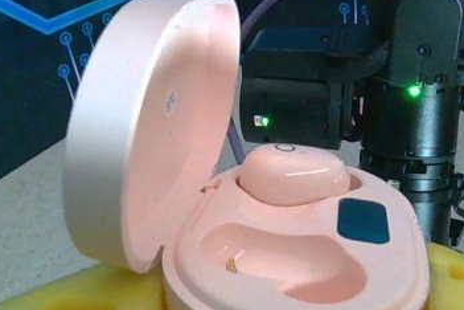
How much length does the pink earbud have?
1.9cm
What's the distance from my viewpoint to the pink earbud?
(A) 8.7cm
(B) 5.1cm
A
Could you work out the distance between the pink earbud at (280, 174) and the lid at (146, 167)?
2.3cm
